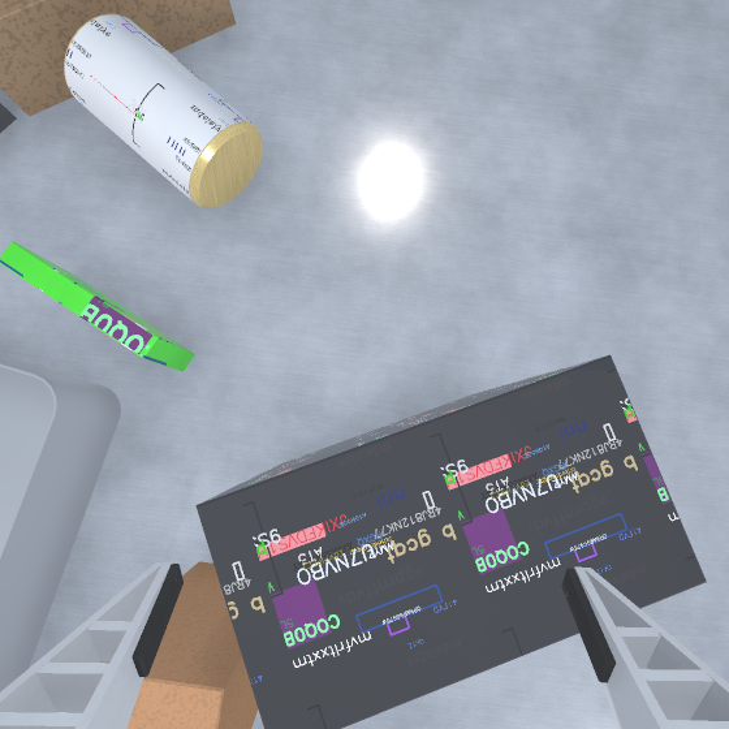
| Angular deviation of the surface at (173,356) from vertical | 0 deg |
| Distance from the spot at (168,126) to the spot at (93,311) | 4.9 in |
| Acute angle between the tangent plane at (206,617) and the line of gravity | 0 deg |
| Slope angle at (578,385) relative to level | 0 deg |
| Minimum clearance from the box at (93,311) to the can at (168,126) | 3.4 in |
